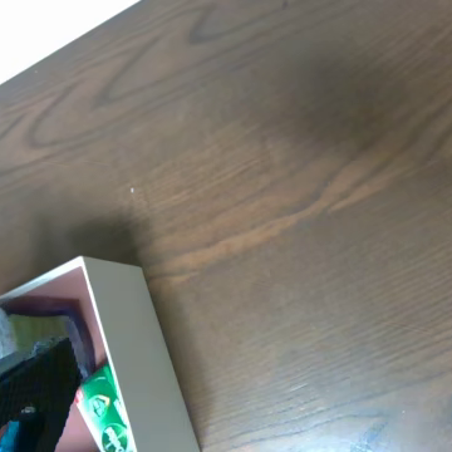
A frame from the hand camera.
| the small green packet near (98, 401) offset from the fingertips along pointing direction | 19.6 cm. |
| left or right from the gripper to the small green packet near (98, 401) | Left. |
